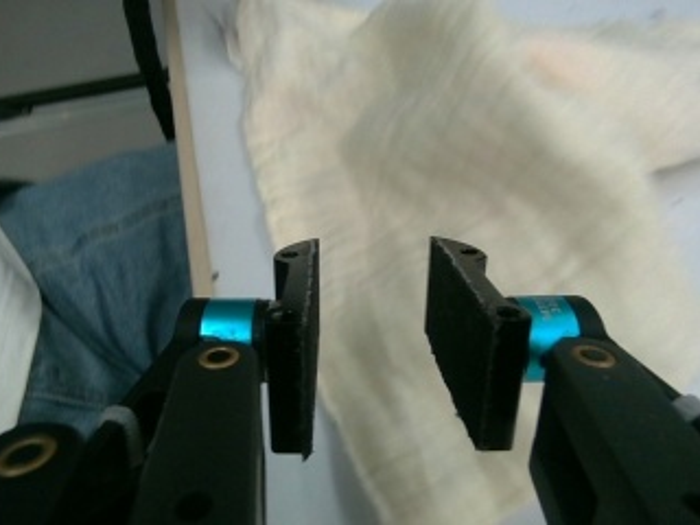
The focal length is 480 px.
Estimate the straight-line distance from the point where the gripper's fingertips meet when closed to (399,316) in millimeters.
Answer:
56

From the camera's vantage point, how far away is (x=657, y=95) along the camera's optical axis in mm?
220

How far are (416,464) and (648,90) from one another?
0.645ft

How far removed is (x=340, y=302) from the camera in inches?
6.70

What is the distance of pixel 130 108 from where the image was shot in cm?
119.6

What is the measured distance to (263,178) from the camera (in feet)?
0.683

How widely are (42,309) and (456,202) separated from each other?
237 mm

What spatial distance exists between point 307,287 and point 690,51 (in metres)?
0.258

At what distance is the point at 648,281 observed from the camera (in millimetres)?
169

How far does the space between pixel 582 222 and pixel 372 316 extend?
0.084 meters

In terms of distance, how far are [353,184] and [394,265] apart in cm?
4.5

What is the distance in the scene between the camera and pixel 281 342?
0.075 metres

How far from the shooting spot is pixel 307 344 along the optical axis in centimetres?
7.9

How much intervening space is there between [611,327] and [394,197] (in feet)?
0.294

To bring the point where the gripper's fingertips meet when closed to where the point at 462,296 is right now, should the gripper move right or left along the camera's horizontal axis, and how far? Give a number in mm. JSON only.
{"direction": "right", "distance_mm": 17}

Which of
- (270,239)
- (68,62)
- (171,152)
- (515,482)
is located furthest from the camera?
(68,62)

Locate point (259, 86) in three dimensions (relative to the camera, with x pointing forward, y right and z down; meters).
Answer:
(0.238, -0.046, -0.089)

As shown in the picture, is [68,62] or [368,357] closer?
[368,357]

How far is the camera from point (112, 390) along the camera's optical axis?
0.870 ft

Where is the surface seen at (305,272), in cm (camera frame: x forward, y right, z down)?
(9.0, -0.9, 0.2)

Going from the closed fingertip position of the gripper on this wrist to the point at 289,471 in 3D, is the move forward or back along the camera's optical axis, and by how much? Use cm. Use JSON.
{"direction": "forward", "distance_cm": 2.6}

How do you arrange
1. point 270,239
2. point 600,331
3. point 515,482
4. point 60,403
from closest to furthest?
point 600,331 < point 515,482 < point 270,239 < point 60,403

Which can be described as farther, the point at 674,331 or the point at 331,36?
the point at 331,36

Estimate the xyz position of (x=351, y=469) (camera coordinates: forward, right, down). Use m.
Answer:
(0.138, 0.000, 0.060)

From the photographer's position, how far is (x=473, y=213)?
0.616ft

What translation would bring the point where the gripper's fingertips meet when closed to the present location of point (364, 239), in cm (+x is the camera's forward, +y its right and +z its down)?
(7.3, 0.2, -1.5)

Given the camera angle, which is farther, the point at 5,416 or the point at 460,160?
the point at 5,416
